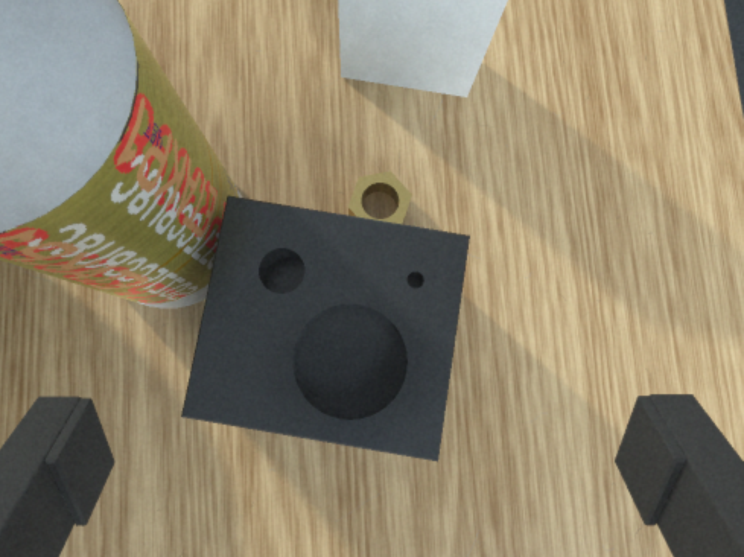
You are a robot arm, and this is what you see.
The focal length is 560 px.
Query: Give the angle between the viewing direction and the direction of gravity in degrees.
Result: 9
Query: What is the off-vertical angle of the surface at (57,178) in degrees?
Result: 0
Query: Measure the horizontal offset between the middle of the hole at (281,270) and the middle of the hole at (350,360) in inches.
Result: 1
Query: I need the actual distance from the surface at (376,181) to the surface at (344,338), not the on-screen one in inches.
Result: 3
